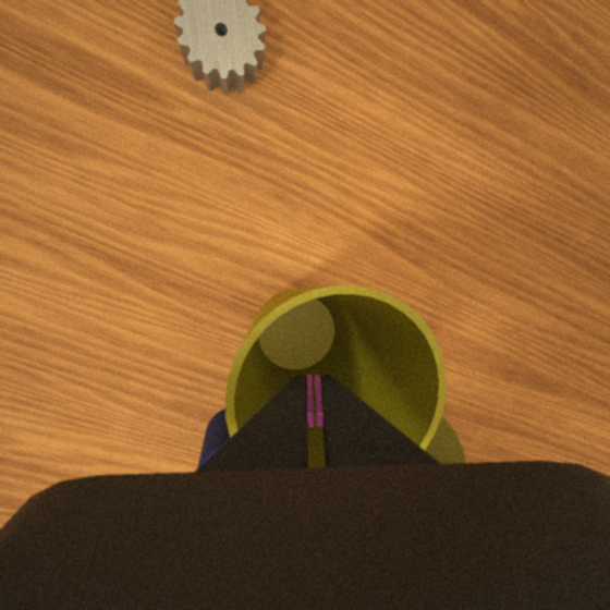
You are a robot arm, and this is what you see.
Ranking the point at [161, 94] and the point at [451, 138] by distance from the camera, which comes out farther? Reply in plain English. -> Of the pair the point at [161, 94] and the point at [451, 138], the one farther out is the point at [451, 138].
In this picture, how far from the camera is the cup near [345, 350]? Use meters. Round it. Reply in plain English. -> In this image, the depth of the cup near [345, 350] is roughly 0.21 m.
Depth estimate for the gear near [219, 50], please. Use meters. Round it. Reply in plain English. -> The distance between the lens and the gear near [219, 50] is 0.18 m.
